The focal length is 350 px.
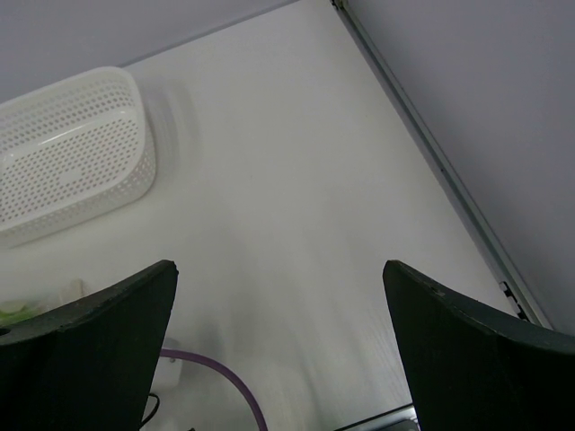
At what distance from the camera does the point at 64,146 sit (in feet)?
2.049

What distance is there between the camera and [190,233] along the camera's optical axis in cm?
52.5

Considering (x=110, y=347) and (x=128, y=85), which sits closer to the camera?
(x=110, y=347)

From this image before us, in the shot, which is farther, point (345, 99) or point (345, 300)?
point (345, 99)

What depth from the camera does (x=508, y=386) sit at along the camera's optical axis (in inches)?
2.66

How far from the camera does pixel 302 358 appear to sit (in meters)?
0.434

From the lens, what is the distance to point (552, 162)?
328mm

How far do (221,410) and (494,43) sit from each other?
0.504 m

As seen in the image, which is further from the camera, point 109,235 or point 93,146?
point 93,146

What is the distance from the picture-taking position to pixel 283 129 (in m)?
0.569

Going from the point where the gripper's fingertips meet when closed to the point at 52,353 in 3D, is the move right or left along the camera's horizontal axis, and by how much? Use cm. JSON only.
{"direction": "left", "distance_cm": 4.3}

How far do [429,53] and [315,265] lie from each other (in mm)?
319

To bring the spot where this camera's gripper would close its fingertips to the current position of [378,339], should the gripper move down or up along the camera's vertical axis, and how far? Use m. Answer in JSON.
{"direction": "down", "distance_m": 0.128}

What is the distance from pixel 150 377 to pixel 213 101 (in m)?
0.564

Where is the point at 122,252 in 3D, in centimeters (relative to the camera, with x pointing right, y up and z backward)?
(-24.9, -5.2, -53.0)

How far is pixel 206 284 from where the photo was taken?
491 mm

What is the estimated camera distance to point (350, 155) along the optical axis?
53.1 centimetres

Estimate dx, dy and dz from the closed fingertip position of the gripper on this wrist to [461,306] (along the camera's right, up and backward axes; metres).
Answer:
(0.051, -0.004, 0.055)

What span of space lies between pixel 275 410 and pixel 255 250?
20.3 centimetres

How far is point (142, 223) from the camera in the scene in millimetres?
545

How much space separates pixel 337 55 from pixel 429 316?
599 millimetres

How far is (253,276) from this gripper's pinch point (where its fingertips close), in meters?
0.343

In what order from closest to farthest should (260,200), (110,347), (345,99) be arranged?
(110,347)
(260,200)
(345,99)

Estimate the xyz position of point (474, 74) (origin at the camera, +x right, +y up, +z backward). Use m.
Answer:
(0.209, 0.161, -0.388)

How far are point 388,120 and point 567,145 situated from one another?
0.882ft

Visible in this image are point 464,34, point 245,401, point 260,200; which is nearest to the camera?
point 464,34

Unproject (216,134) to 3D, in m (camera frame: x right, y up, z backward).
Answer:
(-0.117, 0.141, -0.587)
